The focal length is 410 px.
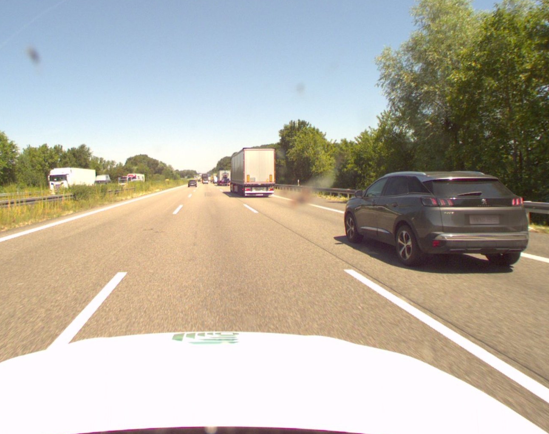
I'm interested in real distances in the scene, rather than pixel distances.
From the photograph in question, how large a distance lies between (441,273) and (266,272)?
2.53 meters

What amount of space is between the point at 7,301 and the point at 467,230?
6.16 metres

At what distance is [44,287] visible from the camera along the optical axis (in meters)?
5.52

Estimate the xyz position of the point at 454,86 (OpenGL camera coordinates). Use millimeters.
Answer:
(7807, 5854, -19793)

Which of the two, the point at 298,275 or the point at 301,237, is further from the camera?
the point at 301,237

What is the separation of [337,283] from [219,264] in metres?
2.19

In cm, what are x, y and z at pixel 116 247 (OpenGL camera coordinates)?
(-359, -70, -890)

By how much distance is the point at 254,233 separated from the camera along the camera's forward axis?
1165 centimetres

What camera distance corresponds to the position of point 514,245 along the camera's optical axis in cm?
610

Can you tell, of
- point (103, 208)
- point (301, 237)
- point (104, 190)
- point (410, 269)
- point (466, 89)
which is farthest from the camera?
point (104, 190)

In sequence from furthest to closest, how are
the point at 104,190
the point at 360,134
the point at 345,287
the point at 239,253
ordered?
the point at 360,134 → the point at 104,190 → the point at 239,253 → the point at 345,287

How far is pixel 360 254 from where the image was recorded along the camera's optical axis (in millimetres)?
8642

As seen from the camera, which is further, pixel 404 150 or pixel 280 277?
pixel 404 150

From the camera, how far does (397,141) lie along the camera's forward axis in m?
28.0

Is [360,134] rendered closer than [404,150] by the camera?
No

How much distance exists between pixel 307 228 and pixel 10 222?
32.1 ft

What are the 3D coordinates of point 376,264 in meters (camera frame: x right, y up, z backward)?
(1.66, -0.78, -7.69)

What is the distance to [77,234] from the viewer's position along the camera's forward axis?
10.9m

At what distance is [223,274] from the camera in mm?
6604

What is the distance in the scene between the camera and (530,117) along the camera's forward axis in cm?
1786

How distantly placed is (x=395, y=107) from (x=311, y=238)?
1661 cm

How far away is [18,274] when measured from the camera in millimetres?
6260

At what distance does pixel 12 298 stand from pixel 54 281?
0.90 m
